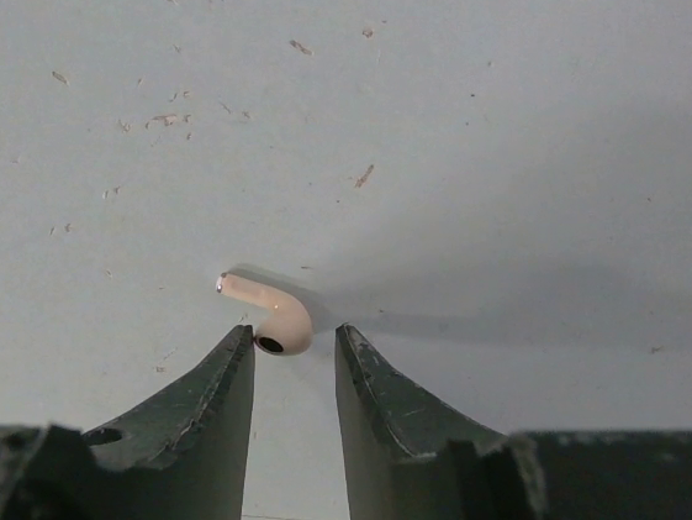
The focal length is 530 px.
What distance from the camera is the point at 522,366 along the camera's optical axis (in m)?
0.17

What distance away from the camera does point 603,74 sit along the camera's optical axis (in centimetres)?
14.6

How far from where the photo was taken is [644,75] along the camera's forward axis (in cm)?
14.7

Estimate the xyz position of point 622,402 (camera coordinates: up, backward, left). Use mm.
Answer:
(-46, -178, -88)

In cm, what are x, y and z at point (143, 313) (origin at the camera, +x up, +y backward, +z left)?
(-1.6, -15.2, 6.0)

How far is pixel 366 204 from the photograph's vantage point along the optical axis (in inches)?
5.89

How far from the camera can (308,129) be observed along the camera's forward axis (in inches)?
5.59

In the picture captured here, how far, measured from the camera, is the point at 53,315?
149mm

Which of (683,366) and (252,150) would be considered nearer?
(252,150)

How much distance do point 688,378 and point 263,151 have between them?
151 millimetres

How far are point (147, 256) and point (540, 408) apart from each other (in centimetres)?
13.2

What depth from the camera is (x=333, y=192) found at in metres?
0.15

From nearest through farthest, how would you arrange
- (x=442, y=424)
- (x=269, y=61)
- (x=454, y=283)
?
(x=442, y=424)
(x=269, y=61)
(x=454, y=283)

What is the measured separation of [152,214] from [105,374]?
0.177ft

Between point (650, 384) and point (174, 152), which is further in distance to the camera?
point (650, 384)

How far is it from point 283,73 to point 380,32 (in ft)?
0.09

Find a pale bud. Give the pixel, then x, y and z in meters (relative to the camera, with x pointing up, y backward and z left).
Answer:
(279, 313), at (-0.016, -0.154, 0.020)

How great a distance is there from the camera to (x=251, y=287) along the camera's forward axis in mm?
153
